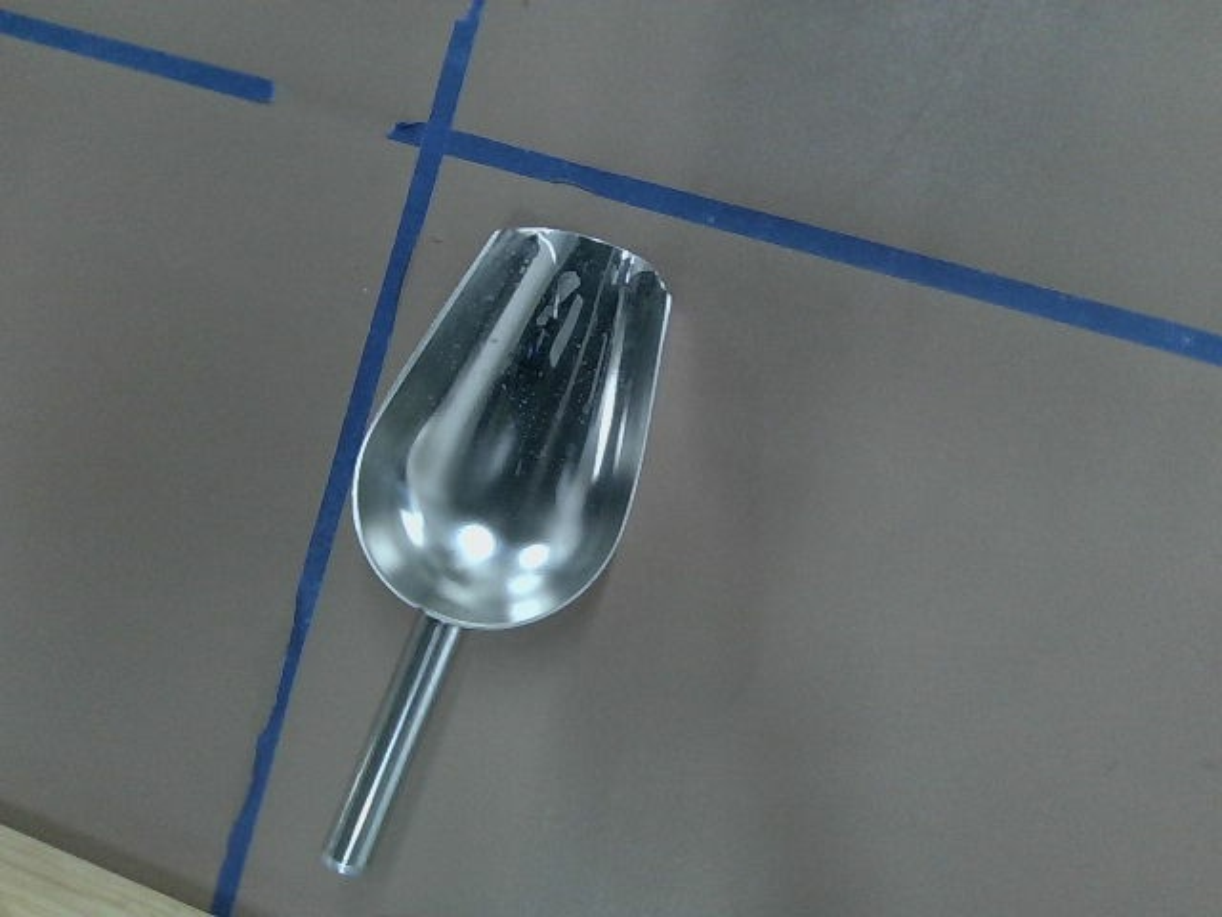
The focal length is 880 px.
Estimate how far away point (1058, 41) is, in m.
0.308
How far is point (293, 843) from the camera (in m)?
0.374
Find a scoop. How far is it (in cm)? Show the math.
Pixel: (499, 467)
Edges: (355, 524), (585, 589)
Size in pixels = sqrt((585 - 355)^2 + (589 - 524)^2) = 239 px
Actual size: about 8.7 cm
Distance = focal length * actual size / size in pixels = 880 * 8.7 / 239 = 32.0 cm
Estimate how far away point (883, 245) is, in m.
0.321
